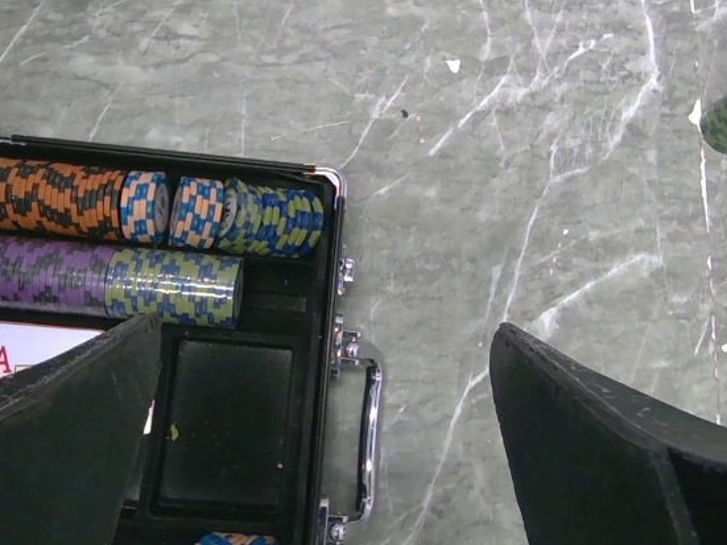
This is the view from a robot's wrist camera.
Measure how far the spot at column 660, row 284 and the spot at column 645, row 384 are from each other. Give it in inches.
2.6 inches
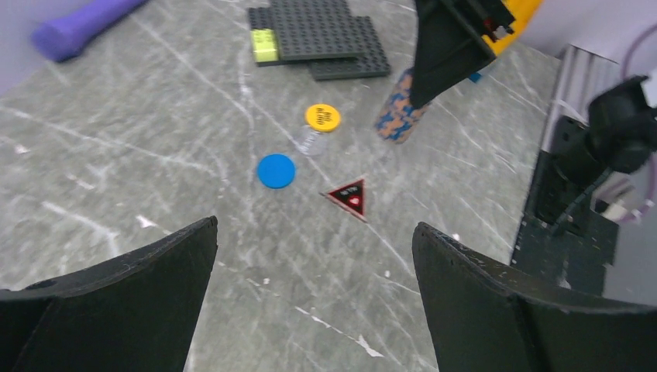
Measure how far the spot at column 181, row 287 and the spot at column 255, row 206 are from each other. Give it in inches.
12.2 inches
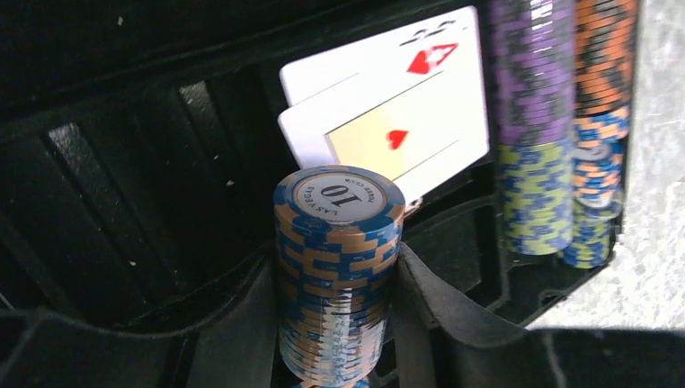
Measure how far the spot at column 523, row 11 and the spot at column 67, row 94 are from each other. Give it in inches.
6.5 inches
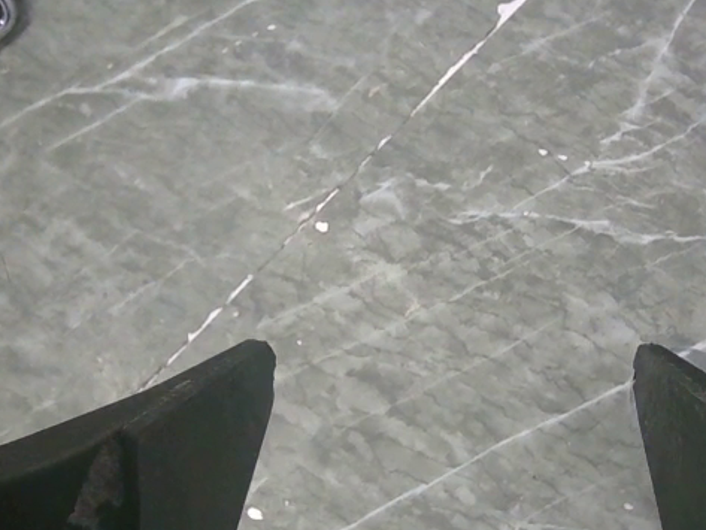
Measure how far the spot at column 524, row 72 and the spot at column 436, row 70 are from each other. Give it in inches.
1.9 inches
